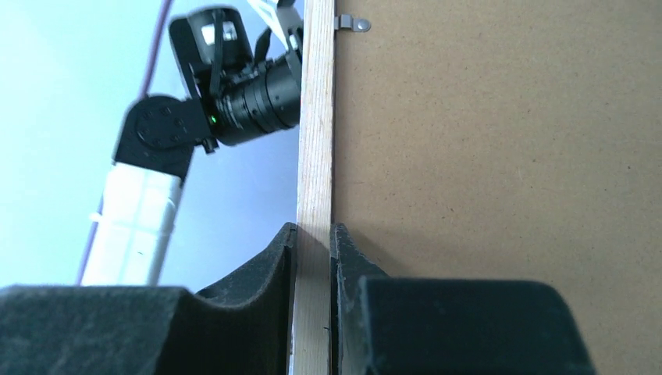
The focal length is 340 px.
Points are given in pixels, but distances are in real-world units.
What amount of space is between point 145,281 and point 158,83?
30.5cm

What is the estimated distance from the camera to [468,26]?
0.587 ft

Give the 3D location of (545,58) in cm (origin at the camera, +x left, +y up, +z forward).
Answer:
(-11.4, 7.1, 17.9)

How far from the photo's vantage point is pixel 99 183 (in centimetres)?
50.1

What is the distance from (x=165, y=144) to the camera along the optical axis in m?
0.278

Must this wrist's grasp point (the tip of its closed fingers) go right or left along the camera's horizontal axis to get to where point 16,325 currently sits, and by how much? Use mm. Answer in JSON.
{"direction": "left", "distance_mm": 21}

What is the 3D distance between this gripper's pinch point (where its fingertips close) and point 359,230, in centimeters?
2.2

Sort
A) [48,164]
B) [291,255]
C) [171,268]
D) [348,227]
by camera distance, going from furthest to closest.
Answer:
[171,268] → [48,164] → [348,227] → [291,255]

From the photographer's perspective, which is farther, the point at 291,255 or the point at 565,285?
the point at 565,285

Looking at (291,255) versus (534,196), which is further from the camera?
(534,196)

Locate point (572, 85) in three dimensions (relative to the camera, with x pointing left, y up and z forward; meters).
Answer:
(-0.128, 0.056, 0.177)

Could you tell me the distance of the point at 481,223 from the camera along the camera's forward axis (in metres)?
0.164

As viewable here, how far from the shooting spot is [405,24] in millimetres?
176

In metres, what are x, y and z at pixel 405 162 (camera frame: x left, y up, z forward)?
(-0.035, 0.014, 0.162)

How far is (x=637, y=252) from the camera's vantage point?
171mm

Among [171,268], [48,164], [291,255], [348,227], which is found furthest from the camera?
[171,268]

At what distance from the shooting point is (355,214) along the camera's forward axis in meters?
0.157

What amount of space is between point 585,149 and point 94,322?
210mm

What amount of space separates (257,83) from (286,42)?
0.165ft

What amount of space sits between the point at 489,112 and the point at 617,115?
7.1 centimetres

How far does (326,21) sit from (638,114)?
0.169m

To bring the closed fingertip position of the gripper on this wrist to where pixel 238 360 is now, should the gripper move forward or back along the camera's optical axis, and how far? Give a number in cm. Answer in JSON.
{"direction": "back", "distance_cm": 9.4}

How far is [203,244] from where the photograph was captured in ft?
1.945

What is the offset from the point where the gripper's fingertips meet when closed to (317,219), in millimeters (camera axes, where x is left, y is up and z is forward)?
(-2, 5, -7)

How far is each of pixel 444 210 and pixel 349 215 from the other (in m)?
0.046

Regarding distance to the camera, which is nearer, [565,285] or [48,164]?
[565,285]

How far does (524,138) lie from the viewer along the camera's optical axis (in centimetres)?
16.9
